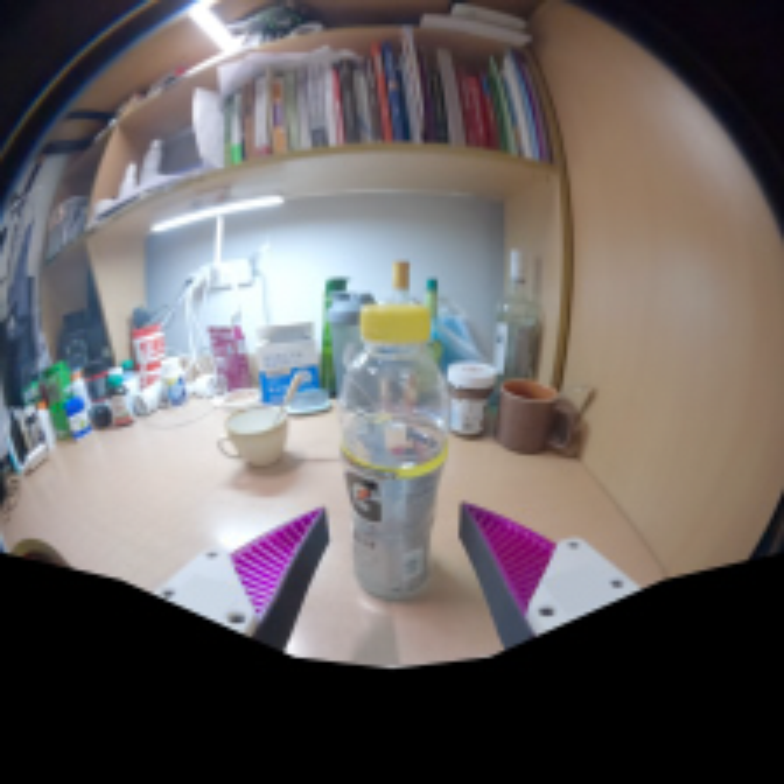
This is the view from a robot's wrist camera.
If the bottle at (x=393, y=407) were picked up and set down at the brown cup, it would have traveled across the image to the right.
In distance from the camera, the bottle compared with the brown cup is closer.
